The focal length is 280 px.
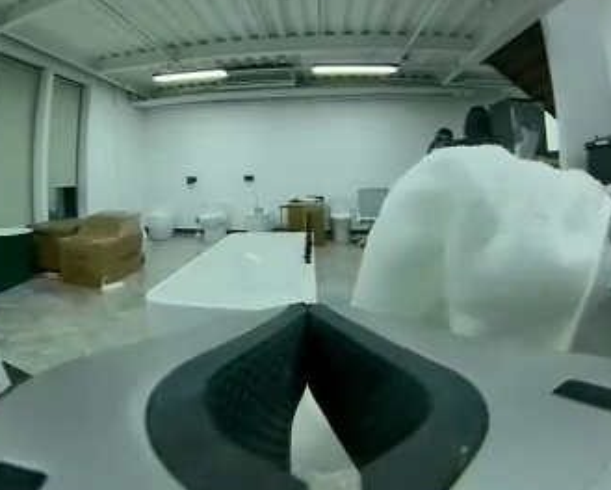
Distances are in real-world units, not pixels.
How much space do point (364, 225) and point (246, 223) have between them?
1.974 m

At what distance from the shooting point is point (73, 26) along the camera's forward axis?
210.2cm

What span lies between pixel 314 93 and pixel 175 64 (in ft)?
7.594

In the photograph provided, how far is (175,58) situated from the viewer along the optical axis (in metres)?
3.084

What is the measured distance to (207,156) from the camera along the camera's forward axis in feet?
16.326

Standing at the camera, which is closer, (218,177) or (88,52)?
(88,52)

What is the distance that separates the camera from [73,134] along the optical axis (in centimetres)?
338.1

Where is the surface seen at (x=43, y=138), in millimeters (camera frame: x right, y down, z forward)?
(-3516, -1196, 2752)

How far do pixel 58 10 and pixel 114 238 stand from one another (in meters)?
2.615

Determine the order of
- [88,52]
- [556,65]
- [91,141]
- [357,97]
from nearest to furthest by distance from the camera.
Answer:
[556,65], [88,52], [91,141], [357,97]

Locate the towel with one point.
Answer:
(478, 244)

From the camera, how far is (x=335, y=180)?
497.9 centimetres

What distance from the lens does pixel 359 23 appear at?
264.2cm

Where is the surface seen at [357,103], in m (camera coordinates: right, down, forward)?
(0.965, -2.536, 4.599)

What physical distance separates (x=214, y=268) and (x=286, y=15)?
2831 millimetres

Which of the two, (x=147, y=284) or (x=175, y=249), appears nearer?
(x=147, y=284)

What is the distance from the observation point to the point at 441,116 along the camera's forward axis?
4568 mm

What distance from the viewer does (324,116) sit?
469.4 cm
